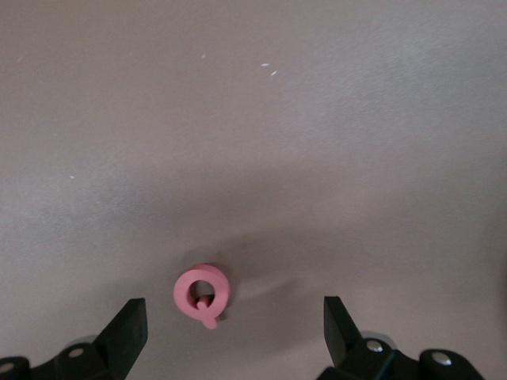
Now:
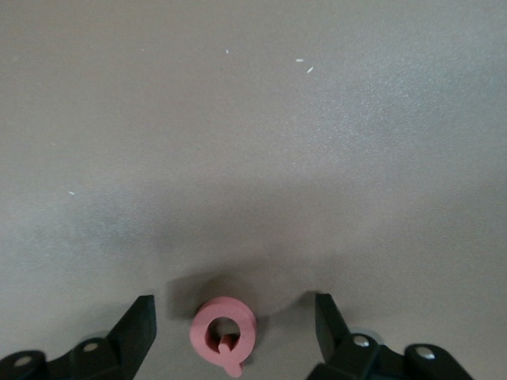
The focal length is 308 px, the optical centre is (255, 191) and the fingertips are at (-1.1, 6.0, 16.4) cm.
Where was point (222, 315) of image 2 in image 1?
[201, 279]
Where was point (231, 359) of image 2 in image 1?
[208, 314]
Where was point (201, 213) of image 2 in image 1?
[183, 194]
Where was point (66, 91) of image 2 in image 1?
[65, 88]
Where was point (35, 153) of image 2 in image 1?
[39, 142]
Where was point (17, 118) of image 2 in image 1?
[22, 111]
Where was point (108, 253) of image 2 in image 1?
[105, 228]
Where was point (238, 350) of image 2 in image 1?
[214, 307]
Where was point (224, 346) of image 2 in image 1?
[202, 303]
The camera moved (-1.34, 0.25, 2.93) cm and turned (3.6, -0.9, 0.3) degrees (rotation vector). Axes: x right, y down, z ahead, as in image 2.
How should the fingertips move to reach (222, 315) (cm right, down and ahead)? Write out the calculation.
In image 1: (201, 279)
Lens distortion: small
Corrected for the turn = (201, 279) rotated by (-3.6, 0.9, -0.3) degrees = (205, 300)
Parallax in x = 205 - 222 = -17 px
Pixels from centre = 205 - 255 = -50 px
Depth = (focal length * move right - pixels from centre * move ahead) / parallax = (308 * (-1.34) - (-50) * 2.93) / (-17) = (-412.72 - (-146.5)) / (-17) = -266.22 / (-17) = 15.7 cm
Right of the camera = (x - centre x) * depth / focal length = (222 - 255) * 15.7 / 308 = -1.7 cm
Down from the camera = (y - centre y) * depth / focal length = (315 - 191) * 15.7 / 308 = 6.3 cm
Offset = (right, down, depth) - fingertips = (-1.7, 6.3, 15.7) - (-1.1, 6.0, 16.4) = (-0.6, 0.3, -0.7) cm
Is that point where the fingertips would close? yes
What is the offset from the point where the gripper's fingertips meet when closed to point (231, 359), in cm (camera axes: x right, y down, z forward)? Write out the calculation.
In image 1: (208, 314)
Lens distortion: small
Corrected for the turn = (208, 314) rotated by (-3.6, 0.9, -0.3) degrees = (212, 337)
Parallax in y = 337 - 359 = -22 px
Pixels from centre = 337 - 191 = 146 px
Depth = (focal length * move down - pixels from centre * move ahead) / parallax = (308 * 0.25 - 146 * 2.93) / (-22) = (77 - 427.78) / (-22) = -350.78 / (-22) = 15.9 cm
Right of the camera: about -1.2 cm
Down from the camera: about 8.8 cm
Offset = (right, down, depth) - fingertips = (-1.2, 8.8, 15.9) - (-1.1, 6.0, 16.4) = (-0.1, 2.8, -0.5) cm
Is that point where the fingertips would close? no
